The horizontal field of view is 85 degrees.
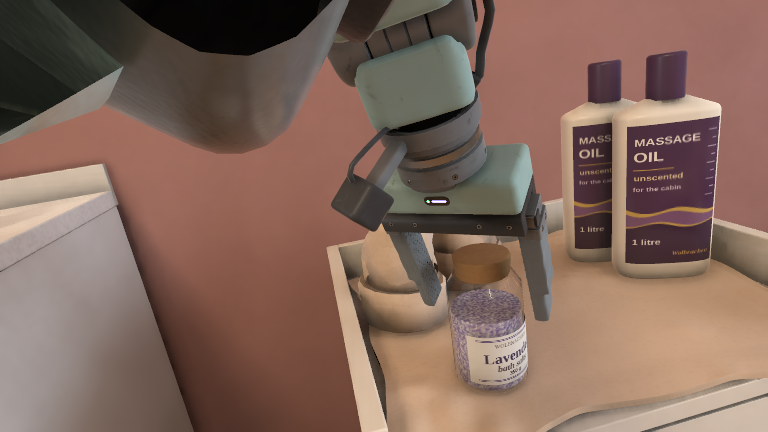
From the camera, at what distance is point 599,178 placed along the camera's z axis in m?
0.555

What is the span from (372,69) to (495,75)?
71.8 cm

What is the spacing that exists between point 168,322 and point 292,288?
260 millimetres

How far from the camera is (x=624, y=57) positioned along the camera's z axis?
91.9cm

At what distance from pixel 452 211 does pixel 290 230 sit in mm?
628

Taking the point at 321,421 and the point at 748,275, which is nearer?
the point at 748,275

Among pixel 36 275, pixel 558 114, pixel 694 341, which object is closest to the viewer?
pixel 694 341

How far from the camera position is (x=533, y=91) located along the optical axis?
2.951 feet

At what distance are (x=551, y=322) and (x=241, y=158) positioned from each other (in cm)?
62.4

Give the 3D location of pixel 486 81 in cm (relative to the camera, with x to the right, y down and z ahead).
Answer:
(21.2, -27.8, 87.4)

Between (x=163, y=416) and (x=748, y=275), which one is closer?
(x=748, y=275)

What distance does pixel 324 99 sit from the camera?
82.2cm

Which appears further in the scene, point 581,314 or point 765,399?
point 581,314

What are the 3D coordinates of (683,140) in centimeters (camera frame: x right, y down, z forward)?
(33.4, -8.4, 47.1)

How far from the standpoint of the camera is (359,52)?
22.6 cm

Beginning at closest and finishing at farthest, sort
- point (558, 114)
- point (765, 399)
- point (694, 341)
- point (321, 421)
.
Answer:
point (765, 399), point (694, 341), point (558, 114), point (321, 421)

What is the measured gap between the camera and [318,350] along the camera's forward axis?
0.959 m

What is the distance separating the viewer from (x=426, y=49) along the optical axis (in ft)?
0.731

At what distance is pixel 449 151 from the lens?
0.866 ft

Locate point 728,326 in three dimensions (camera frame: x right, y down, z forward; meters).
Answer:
(0.342, 0.110, 0.420)

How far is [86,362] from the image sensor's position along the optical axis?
0.606m

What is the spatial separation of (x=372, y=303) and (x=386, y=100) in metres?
0.296

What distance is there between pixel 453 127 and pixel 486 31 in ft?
0.194
